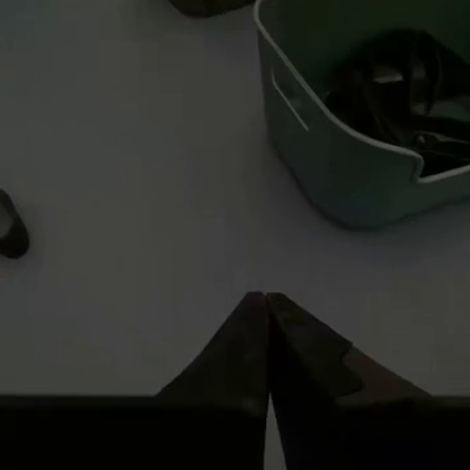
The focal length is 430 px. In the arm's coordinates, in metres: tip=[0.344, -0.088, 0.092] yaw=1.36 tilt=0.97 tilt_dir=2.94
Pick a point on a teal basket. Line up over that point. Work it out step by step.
Teal basket: at (364, 184)
Spot straight below the gripper: (255, 406)
Gap right in the image ≈ 0.053 m
Gap up in the image ≈ 0.089 m
Image right, in the arm's axes = (cos(yaw), sin(yaw)) = (cos(1.36), sin(1.36)) = (0.209, 0.978)
Image up, in the arm's axes = (-sin(yaw), cos(yaw)) = (-0.978, 0.209)
Move = gap right × image right + gap up × image up = 0.053 × (0.209, 0.978) + 0.089 × (-0.978, 0.209) = (-0.076, 0.070) m
Target = tip + move = (0.344, -0.088) + (-0.076, 0.070) = (0.268, -0.018) m
Length of the move = √((-0.076)² + 0.070²) = 0.103 m
Lined up before moving (within 0.02 m)? 0.103 ≥ 0.02, so no
